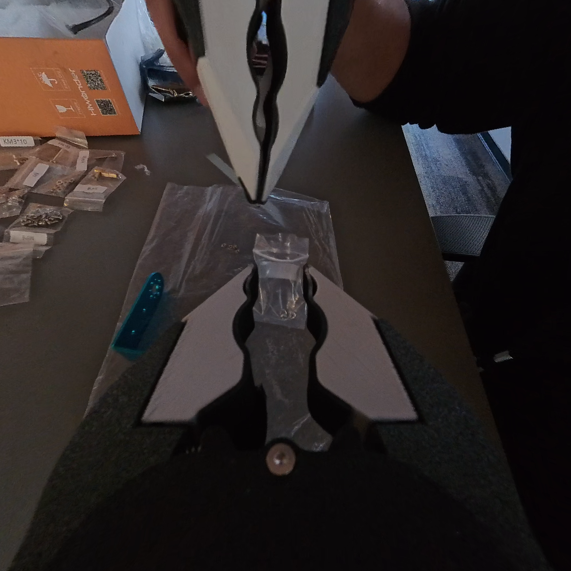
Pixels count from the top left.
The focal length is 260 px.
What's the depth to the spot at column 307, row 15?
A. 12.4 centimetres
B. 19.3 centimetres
A. 12.4 centimetres
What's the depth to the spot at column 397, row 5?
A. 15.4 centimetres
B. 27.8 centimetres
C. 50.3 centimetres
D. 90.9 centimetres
B. 27.8 centimetres
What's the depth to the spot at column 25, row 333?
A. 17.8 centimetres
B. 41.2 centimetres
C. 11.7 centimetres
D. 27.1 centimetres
A. 17.8 centimetres
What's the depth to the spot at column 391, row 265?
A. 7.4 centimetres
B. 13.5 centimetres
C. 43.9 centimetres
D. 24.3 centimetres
D. 24.3 centimetres
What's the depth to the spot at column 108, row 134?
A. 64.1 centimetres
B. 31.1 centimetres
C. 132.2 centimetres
B. 31.1 centimetres
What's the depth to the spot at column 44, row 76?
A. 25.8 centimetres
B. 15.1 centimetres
A. 25.8 centimetres
